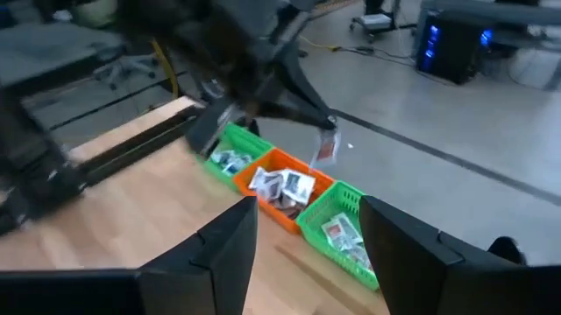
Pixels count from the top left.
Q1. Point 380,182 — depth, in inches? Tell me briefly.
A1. From the lens, point 380,182 is about 66.1 in away.

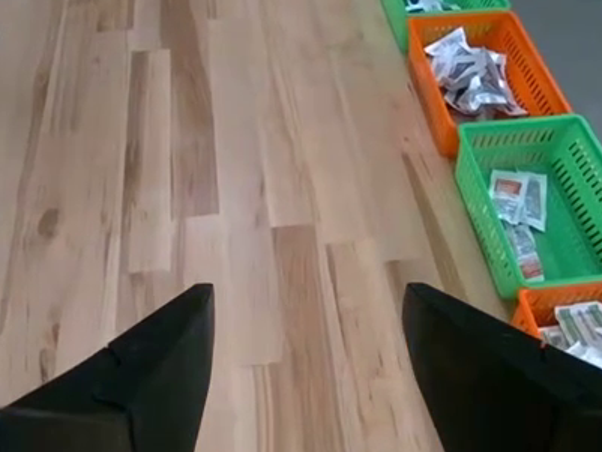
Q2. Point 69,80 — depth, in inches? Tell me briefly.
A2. From the lens, point 69,80 is about 20.0 in away.

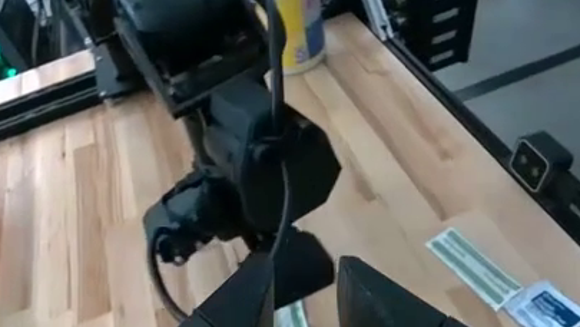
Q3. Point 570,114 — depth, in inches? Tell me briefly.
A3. From the lens, point 570,114 is about 66.1 in away.

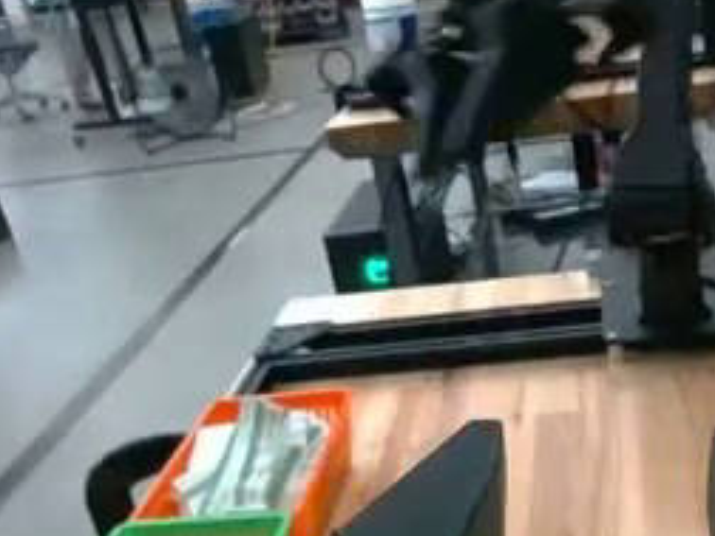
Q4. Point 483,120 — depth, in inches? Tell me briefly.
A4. From the lens, point 483,120 is about 17.2 in away.

